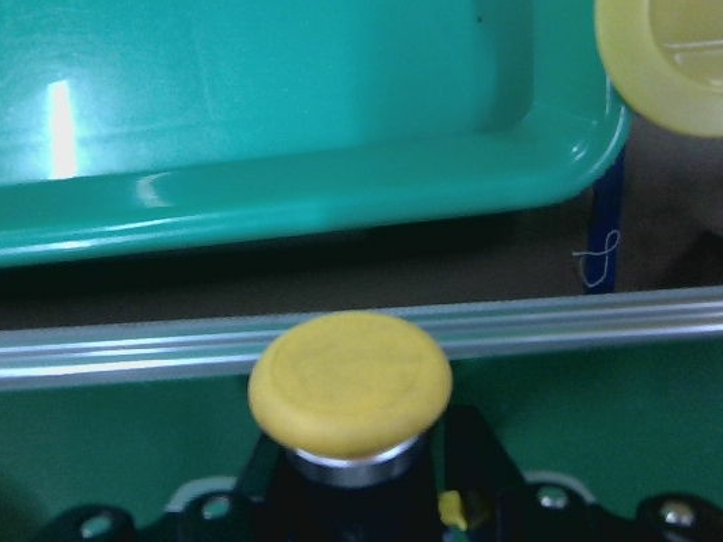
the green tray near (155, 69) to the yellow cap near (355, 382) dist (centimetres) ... 12
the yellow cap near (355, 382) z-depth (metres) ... 0.13
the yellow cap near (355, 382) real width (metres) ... 0.04
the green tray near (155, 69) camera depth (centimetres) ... 20
